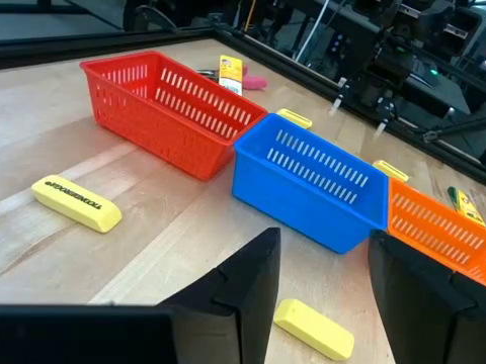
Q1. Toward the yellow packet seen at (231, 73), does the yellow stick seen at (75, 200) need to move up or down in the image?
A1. up

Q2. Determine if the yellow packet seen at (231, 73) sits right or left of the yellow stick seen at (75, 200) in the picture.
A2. right

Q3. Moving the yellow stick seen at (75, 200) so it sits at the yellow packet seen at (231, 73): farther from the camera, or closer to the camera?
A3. farther

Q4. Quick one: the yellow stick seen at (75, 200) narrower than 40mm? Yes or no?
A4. yes

